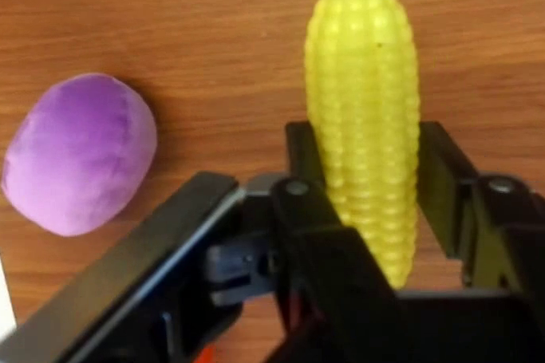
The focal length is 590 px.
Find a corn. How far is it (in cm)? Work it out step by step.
Position in the image: (361, 53)
Edges: (316, 137), (418, 130)
Span in the image = √((418 − 316)² + (137 − 130)²) = 102 px
Real span ≈ 2.8 cm
Distance from the camera = focal length × real span / span in the image = 590 × 2.8 / 102 = 16.2 cm
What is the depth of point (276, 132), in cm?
27.8
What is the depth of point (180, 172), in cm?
29.4
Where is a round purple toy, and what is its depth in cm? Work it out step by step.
Position in the image: (84, 142)
Edges: (37, 224), (124, 83)
Span in the image = √((124 − 37)² + (224 − 83)²) = 166 px
Real span ≈ 6.7 cm
Distance from the camera = focal length × real span / span in the image = 590 × 6.7 / 166 = 23.8 cm
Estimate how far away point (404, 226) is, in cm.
16.5
